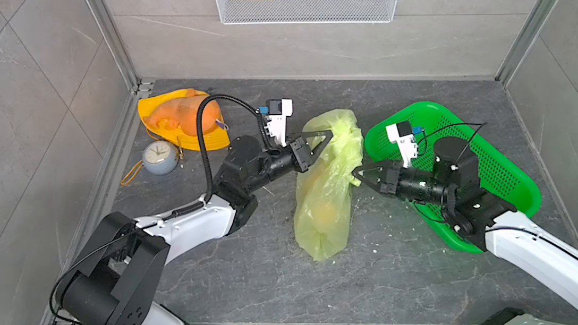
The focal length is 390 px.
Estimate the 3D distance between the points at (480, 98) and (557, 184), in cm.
31.3
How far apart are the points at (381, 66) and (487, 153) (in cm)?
41.8
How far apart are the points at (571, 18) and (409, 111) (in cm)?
45.4
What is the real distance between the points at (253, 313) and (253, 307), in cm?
1.2
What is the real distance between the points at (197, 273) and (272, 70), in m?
0.65
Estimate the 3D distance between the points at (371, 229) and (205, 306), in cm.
40.8
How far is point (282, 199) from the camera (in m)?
0.97
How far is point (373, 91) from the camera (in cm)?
120.5
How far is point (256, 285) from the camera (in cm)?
84.0
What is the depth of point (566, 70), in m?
1.01
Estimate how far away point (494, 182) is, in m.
0.96
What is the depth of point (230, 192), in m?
0.69
